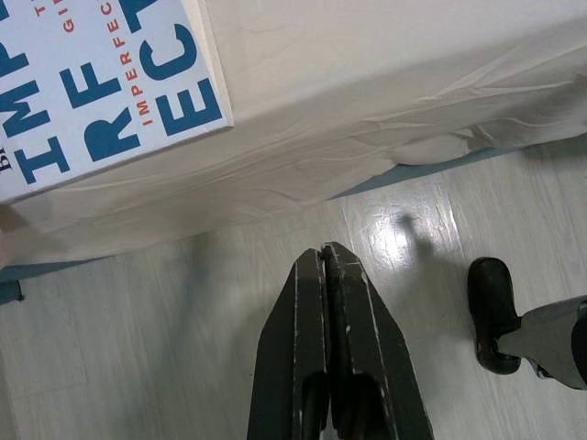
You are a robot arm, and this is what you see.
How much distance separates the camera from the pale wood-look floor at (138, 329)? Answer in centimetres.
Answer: 70.0 centimetres
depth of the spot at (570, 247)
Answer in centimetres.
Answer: 63.3 centimetres
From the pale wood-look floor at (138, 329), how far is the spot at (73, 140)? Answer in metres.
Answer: 0.545 metres
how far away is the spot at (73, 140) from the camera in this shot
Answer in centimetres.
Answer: 25.0 centimetres
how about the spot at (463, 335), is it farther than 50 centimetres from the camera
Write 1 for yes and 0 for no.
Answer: 1
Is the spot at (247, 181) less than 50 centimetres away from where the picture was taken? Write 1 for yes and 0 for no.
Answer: 1
